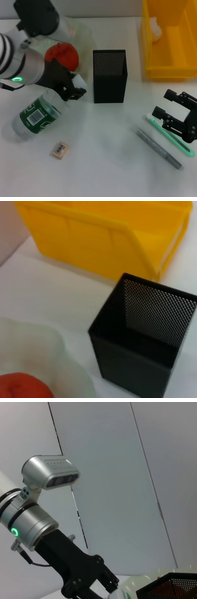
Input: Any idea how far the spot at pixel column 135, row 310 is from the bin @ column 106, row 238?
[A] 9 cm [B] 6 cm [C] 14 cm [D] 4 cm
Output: A
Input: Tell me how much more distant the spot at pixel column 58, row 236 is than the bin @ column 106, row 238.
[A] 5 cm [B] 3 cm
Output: A
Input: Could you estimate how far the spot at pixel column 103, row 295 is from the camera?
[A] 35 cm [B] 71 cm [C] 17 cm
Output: A
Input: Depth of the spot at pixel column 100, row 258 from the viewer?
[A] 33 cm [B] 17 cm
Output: A
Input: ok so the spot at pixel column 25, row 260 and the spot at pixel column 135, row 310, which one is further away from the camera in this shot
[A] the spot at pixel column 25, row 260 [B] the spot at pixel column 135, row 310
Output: A
